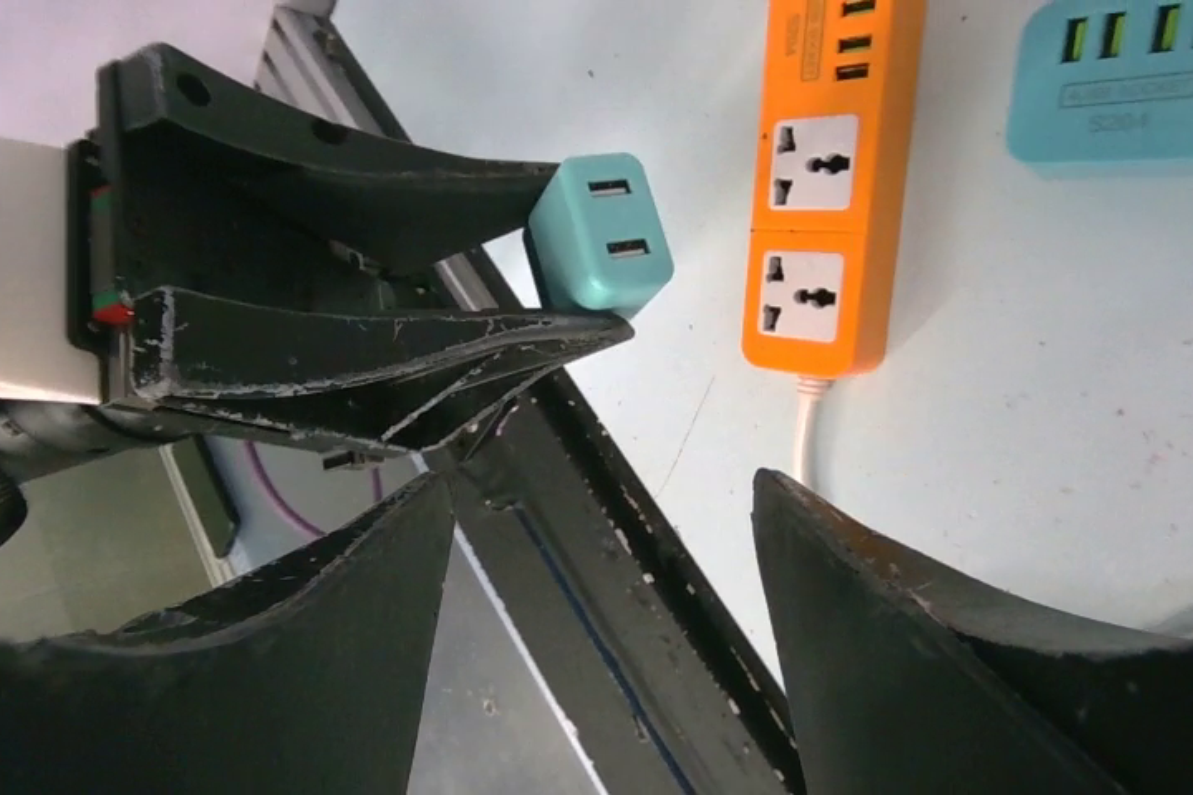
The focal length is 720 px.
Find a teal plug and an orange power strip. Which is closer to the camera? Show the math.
Teal plug: at (600, 255), depth: about 19.0 cm
Orange power strip: at (844, 45), depth: about 25.4 cm
Compare the depths: 19.0 < 25.4
Closer to the camera: teal plug
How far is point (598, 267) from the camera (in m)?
0.189
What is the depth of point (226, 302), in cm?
15.1
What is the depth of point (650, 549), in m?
0.390
